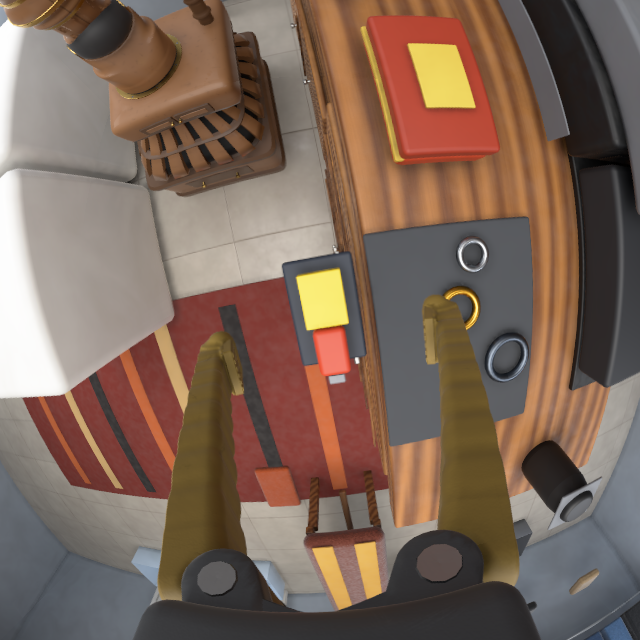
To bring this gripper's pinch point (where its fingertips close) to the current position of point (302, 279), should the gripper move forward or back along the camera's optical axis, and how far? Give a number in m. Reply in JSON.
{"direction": "forward", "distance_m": 0.180}

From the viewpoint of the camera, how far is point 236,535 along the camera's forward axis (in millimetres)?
76

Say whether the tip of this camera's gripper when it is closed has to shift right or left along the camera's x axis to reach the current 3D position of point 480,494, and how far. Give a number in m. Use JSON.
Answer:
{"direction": "right", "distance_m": 0.032}

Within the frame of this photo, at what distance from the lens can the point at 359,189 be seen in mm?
407

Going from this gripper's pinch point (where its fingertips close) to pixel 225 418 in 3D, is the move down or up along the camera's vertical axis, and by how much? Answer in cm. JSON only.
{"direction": "down", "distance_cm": 3.3}

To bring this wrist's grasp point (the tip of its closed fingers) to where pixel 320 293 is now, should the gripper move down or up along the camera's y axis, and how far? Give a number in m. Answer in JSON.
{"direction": "up", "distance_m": 0.049}

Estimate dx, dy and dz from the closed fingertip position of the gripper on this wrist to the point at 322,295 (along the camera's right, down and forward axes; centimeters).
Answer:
(-0.4, -4.7, 18.6)

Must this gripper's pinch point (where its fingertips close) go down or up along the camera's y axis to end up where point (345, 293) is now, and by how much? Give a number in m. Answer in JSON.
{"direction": "up", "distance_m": 0.051}

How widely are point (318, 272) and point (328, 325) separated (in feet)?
0.246

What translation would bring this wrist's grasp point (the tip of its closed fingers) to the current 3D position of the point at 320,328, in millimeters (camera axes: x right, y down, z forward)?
(-7, -2, 202)

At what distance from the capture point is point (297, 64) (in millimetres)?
1105

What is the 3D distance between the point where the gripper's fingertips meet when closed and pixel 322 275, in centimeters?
19.3

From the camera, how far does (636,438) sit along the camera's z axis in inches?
61.81

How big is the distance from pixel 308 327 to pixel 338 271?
8.8 centimetres

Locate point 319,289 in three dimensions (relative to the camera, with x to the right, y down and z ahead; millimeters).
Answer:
(-1, -41, 417)

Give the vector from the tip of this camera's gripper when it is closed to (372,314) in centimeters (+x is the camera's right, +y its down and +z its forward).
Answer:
(7.6, -2.2, 25.2)

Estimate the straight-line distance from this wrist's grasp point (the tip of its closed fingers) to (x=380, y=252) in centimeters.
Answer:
23.2

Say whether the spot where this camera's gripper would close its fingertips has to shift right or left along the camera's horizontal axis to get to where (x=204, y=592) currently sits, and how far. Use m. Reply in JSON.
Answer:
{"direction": "left", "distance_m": 0.031}

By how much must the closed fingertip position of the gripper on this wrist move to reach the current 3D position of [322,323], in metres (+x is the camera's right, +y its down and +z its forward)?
(-0.004, -0.009, 0.197)

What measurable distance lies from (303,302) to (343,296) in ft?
0.181
